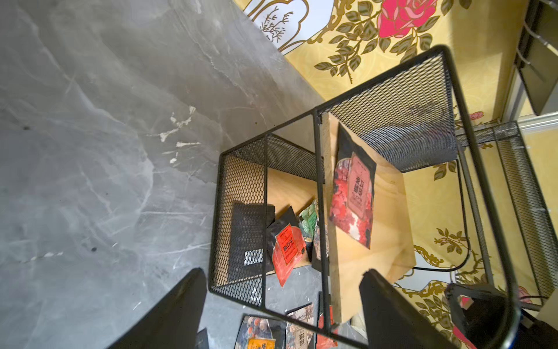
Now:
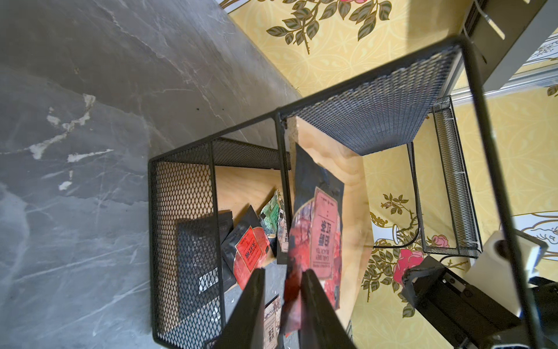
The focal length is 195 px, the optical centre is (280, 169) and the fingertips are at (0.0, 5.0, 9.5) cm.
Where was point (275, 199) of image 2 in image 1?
[313, 207]
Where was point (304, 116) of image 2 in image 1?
[336, 114]
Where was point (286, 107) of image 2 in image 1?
[321, 105]
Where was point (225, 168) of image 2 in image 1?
[274, 171]
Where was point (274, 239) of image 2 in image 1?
[310, 244]
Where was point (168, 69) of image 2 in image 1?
[239, 93]
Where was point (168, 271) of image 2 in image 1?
[224, 239]
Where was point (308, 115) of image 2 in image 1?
[338, 113]
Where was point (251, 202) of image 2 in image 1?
[291, 204]
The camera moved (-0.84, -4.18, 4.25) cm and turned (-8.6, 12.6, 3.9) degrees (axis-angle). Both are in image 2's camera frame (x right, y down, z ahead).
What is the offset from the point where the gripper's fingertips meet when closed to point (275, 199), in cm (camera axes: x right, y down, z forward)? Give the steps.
In image 1: (313, 207)
Lens distortion: small
Without the rotation = (313, 207) rotated by (8.6, -12.6, -3.9) degrees = (271, 176)
Shift in y = 176 - 199 = -23 px
Pixels from centre = 176 - 169 = 7 px
Depth = (focal length * move down - pixels from centre * move ahead) / shift = (195 * (-4.18) - 7 * 4.25) / (-23) = (-815.1 - 29.75) / (-23) = -844.85 / (-23) = 36.7 cm
Right of the camera: about -1.0 cm
Down from the camera: about 5.3 cm
From the fingertips = (right, down, depth) - fingertips = (-1.0, 5.3, 36.7) - (0.0, 5.0, 9.5) = (-1.0, 0.3, 27.2) cm
Is that point where the fingertips would close? no
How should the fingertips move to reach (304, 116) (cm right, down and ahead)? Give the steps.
In image 1: (336, 114)
Lens distortion: small
Without the rotation = (336, 114) rotated by (8.6, -12.6, -3.9) degrees = (289, 81)
Shift in y = 81 - 116 = -35 px
Pixels from centre = 81 - 169 = -88 px
Depth = (focal length * move down - pixels from centre * move ahead) / shift = (195 * (-4.18) - (-88) * 4.25) / (-35) = (-815.1 - (-374)) / (-35) = -441.1 / (-35) = 12.6 cm
Right of the camera: about 1.6 cm
Down from the camera: about -3.2 cm
From the fingertips = (right, down, depth) - fingertips = (1.6, -3.2, 12.6) - (0.0, 5.0, 9.5) = (1.6, -8.2, 3.1) cm
Is that point where the fingertips would close? no
